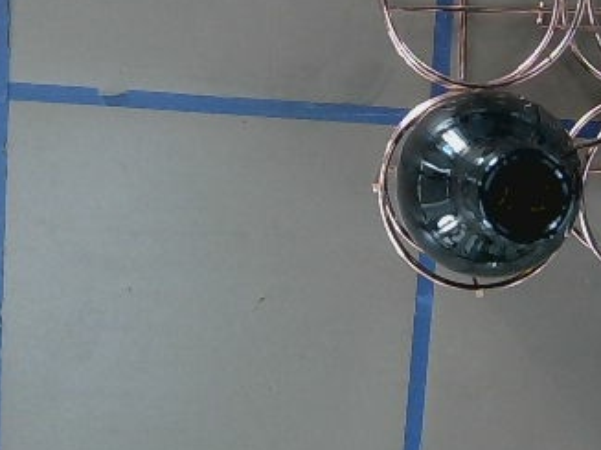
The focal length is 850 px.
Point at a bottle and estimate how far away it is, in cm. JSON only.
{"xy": [489, 166], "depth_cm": 22.5}
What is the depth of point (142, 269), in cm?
48.2
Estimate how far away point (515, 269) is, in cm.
31.8
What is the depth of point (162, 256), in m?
0.481
